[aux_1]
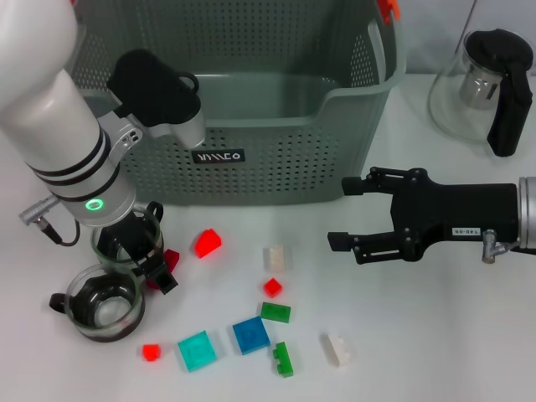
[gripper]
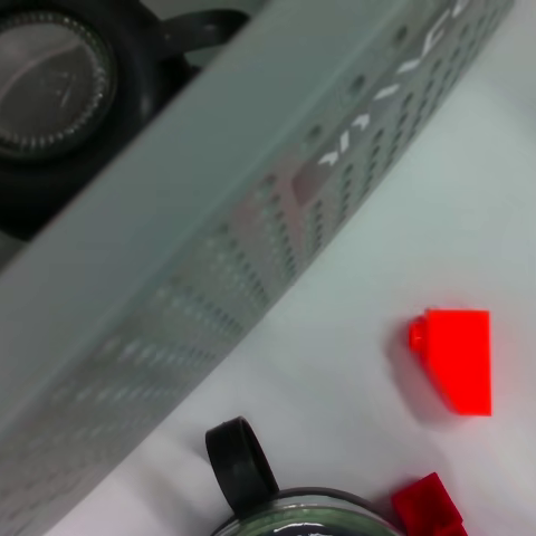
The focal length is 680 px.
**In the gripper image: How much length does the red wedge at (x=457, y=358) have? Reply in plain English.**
The true length of the red wedge at (x=457, y=358), not its pixel size, is 3.2 centimetres.

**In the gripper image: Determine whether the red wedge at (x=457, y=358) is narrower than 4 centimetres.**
Yes.

